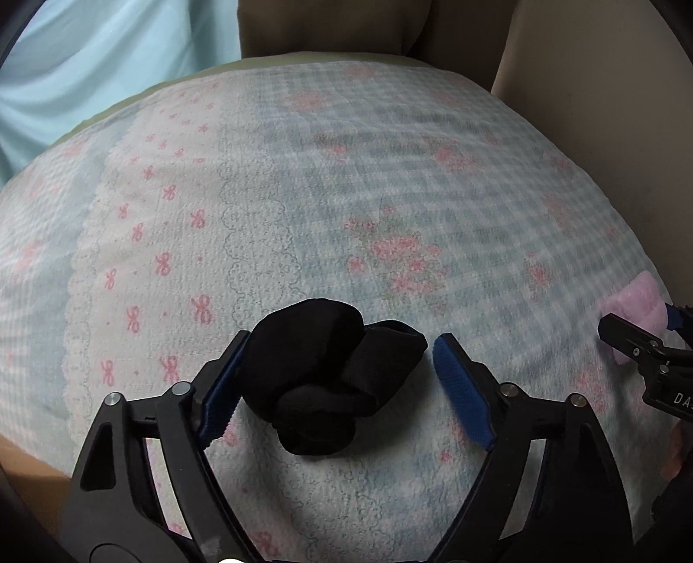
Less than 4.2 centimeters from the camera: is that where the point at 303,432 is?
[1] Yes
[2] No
2

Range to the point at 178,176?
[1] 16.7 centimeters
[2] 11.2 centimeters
1

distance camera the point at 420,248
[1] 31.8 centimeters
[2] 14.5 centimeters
2

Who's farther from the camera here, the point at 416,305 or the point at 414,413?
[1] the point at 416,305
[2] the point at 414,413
1

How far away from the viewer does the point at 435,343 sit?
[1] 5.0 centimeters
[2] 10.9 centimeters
2

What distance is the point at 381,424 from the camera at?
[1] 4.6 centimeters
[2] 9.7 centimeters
2

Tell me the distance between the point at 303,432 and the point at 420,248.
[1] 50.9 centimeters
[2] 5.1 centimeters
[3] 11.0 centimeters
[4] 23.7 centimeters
3

